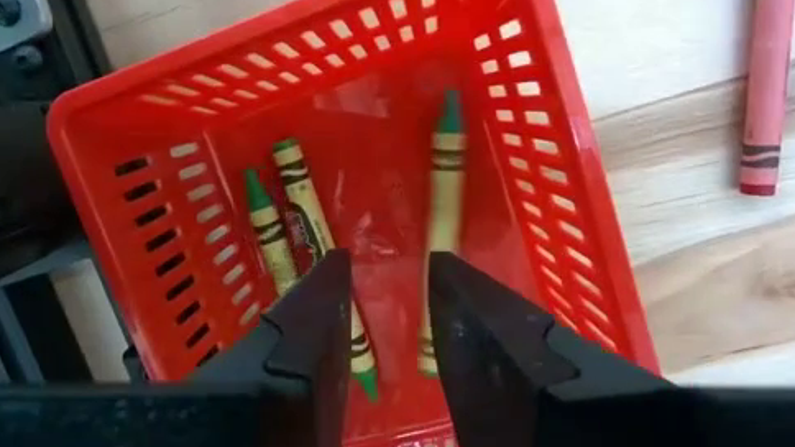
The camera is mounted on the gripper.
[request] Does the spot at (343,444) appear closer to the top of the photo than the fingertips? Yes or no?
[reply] No.
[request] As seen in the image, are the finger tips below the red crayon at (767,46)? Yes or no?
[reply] Yes.
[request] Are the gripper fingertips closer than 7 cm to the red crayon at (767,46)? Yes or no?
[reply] No.
